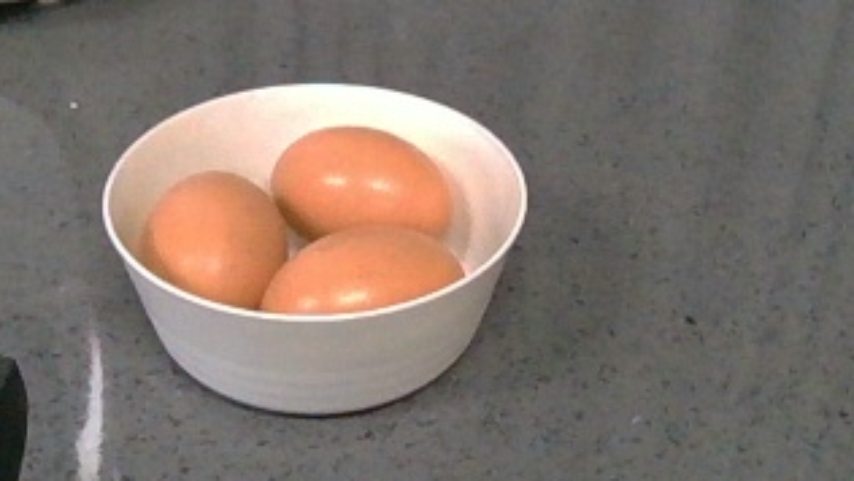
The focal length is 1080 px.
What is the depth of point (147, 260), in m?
0.30
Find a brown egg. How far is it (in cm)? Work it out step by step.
Location: (366, 266)
Endpoints: (268, 287), (450, 251)
Apparent size = √((450 - 268)² + (287 - 251)²) = 186 px
Physical size ≈ 5.0 cm
Depth = focal length × physical size / apparent size = 1080 × 5.0 / 186 = 29.0 cm
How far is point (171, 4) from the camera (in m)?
0.53
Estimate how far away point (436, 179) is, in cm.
32.8
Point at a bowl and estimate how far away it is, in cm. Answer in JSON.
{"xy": [271, 360], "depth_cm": 26.7}
